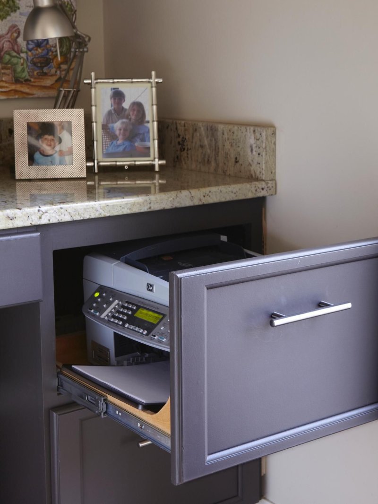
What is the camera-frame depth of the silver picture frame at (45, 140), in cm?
229.9
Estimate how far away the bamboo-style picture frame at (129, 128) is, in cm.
237.5
